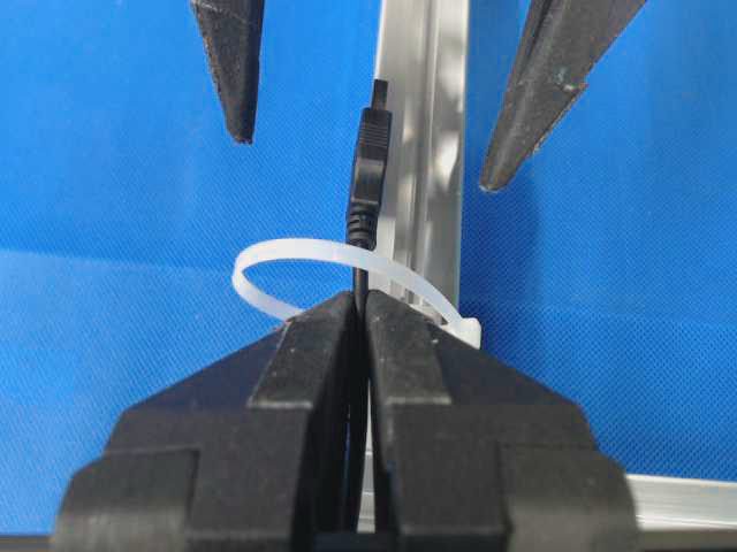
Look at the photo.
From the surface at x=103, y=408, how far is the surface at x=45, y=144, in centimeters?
about 10.3 cm
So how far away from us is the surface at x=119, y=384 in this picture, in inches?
about 9.1 in
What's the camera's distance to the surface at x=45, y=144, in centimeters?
about 26.8 cm
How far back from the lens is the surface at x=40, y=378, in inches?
about 9.1 in
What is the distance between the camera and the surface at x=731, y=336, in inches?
about 9.3 in
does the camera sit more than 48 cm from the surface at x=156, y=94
no
